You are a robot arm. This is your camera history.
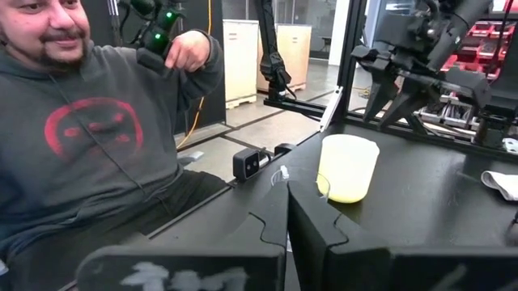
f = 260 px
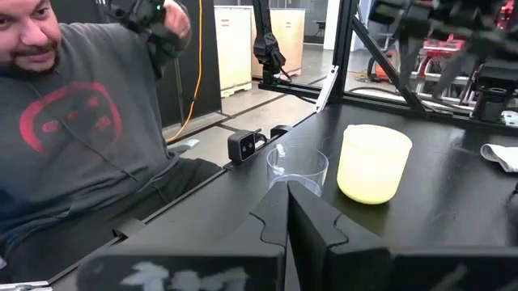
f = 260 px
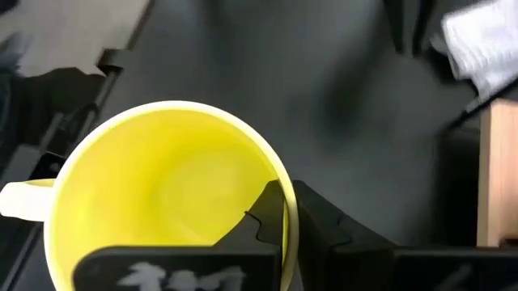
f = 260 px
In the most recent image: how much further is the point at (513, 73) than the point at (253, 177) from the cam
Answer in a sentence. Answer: The depth gap between the point at (253, 177) and the farther point at (513, 73) is 146 millimeters.
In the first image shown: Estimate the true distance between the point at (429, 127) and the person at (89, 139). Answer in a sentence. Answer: The direct distance between the point at (429, 127) and the person at (89, 139) works out to 865 millimeters.
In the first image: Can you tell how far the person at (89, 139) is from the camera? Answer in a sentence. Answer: The picture puts the person at (89, 139) at a depth of 574 millimeters.
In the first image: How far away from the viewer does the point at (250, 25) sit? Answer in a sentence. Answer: Relative to the camera, the point at (250, 25) sits at a depth of 3373 millimeters.
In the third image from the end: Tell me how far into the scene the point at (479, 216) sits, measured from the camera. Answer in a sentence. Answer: The camera's distance to the point at (479, 216) comes out to 401 millimeters.
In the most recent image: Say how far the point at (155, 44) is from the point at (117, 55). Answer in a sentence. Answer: Taking depth into account, the point at (155, 44) and the point at (117, 55) are 48 millimeters apart.
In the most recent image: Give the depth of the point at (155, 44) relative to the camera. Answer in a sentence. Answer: In camera coordinates, the point at (155, 44) has a depth of 333 millimeters.
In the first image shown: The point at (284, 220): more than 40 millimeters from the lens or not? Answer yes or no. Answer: yes
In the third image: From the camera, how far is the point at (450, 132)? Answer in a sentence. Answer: As far as I can tell, the point at (450, 132) is 270 millimeters from the camera.
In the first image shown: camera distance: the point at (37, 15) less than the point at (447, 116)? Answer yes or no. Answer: yes
